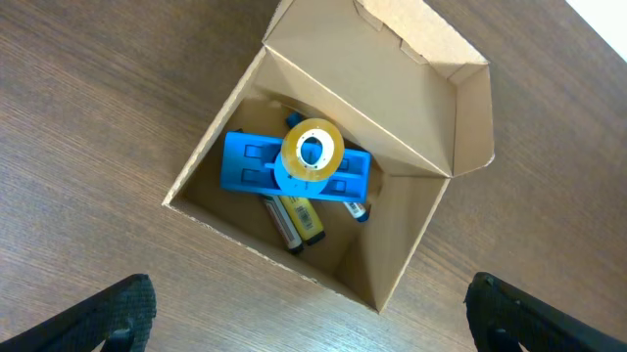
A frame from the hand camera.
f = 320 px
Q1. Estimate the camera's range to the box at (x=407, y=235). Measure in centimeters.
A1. 28.2cm

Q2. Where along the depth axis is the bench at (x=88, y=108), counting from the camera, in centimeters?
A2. 28.3cm

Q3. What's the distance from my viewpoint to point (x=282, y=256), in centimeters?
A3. 28.7cm

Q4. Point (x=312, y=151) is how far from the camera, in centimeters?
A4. 29.8cm

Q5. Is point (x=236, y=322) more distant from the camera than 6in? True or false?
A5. True

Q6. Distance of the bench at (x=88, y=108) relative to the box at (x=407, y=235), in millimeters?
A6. 307mm

